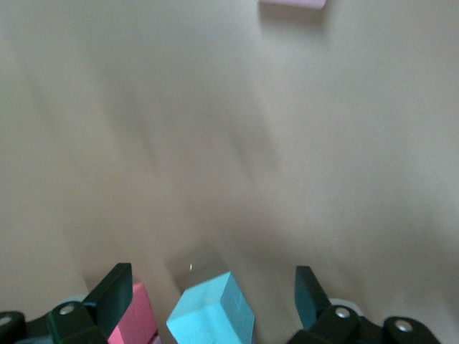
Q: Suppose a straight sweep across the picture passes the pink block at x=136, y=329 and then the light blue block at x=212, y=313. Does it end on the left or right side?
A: right
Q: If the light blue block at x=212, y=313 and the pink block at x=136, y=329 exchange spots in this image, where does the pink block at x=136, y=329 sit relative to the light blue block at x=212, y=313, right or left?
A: right
